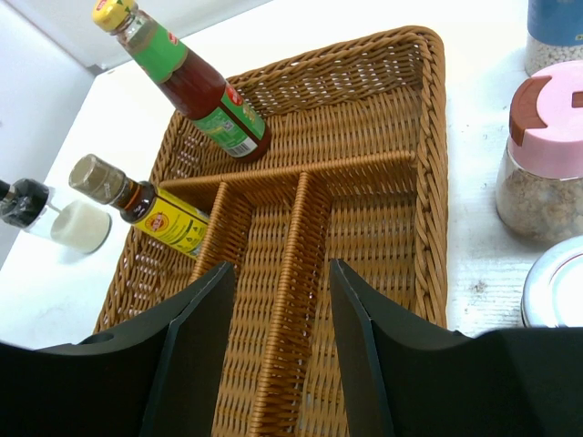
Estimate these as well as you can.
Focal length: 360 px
**Question:** What depth would a depth sensor at the camera report for point x=425, y=280? A rough figure will do.
**Answer:** 20 centimetres

**Question:** Find the distance between point x=297, y=278 and the camera. A rough figure will do.
**Answer:** 26 centimetres

**Question:** Can you tell me whether point x=209, y=109 or point x=569, y=264 is closer to the camera?
**Answer:** point x=569, y=264

